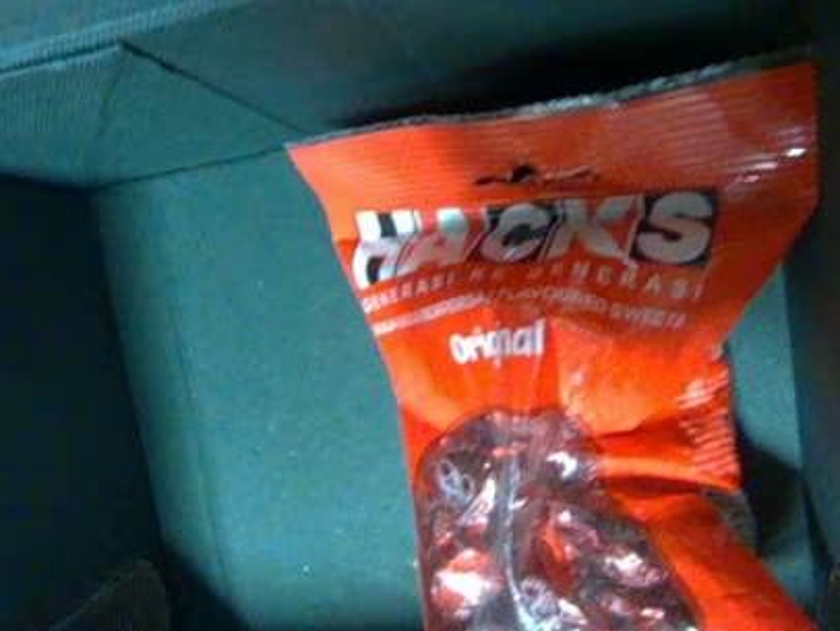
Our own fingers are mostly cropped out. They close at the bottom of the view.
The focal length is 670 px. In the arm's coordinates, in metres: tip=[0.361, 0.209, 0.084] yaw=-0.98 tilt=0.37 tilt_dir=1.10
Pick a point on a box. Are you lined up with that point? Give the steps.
Box: pixel (121, 394)
Spot straight below the gripper: (539, 495)
Offset right in the image ≈ -0.131 m
Offset up in the image ≈ 0.015 m
Image right, in the arm's axes = (cos(yaw), sin(yaw)) = (cos(-0.98), sin(-0.98)) = (0.557, -0.830)
Image up, in the arm's axes = (-sin(yaw), cos(yaw)) = (0.830, 0.557)
Move = offset right * image right + offset up * image up = -0.131 * (0.557, -0.830) + 0.015 * (0.830, 0.557) = (-0.061, 0.117) m
Goal = tip + move = (0.361, 0.209) + (-0.061, 0.117) = (0.300, 0.326) m
Distance to move = sqrt((-0.061)^2 + 0.117^2) = 0.132 m
Lined up (within 0.02 m)? 0.132 >= 0.02, so no
